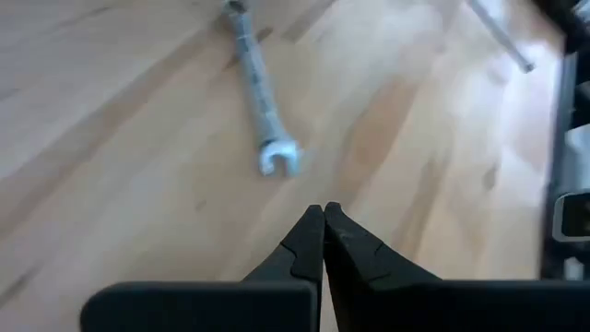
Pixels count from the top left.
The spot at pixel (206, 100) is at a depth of 152 millimetres.
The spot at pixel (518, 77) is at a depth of 286 millimetres.
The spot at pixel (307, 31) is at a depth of 195 millimetres.
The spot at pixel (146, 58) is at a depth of 147 millimetres.
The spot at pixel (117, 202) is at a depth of 122 millimetres.
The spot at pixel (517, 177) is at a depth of 234 millimetres.
